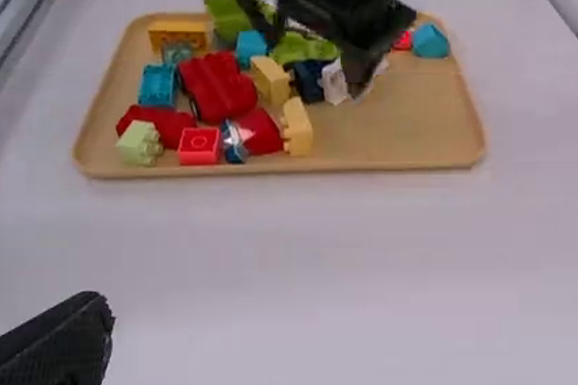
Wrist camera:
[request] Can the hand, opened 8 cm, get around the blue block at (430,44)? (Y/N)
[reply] Y
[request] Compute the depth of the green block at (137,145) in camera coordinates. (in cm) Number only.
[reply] 44.9
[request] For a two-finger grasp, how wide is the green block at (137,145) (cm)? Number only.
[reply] 3.4
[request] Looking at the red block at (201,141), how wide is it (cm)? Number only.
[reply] 3.4
